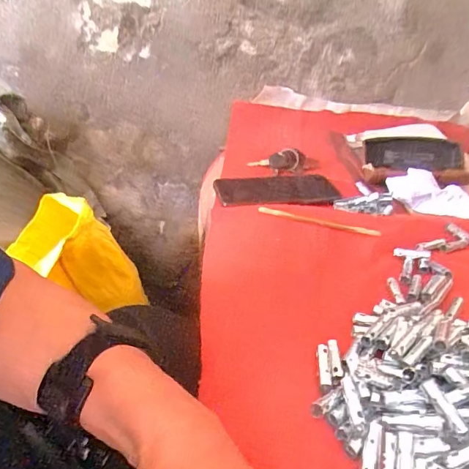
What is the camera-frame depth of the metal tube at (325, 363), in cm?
32.6
